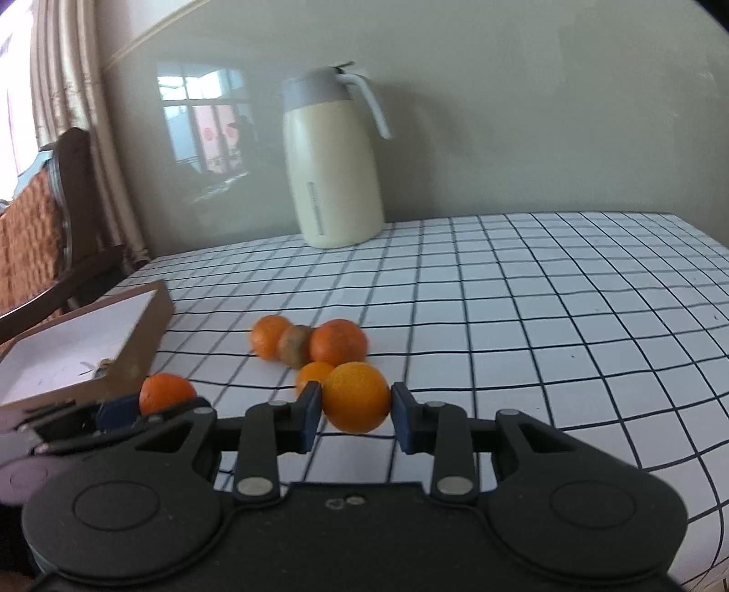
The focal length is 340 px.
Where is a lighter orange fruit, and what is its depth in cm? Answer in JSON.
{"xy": [355, 393], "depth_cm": 12.6}
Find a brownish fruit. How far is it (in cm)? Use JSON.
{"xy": [295, 340], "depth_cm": 24.9}
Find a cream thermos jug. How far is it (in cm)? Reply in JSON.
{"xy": [330, 159], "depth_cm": 43.7}
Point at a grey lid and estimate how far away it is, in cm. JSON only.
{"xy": [320, 85], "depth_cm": 39.4}
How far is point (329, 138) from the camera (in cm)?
42.5
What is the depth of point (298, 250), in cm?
52.6
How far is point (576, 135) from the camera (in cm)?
43.9
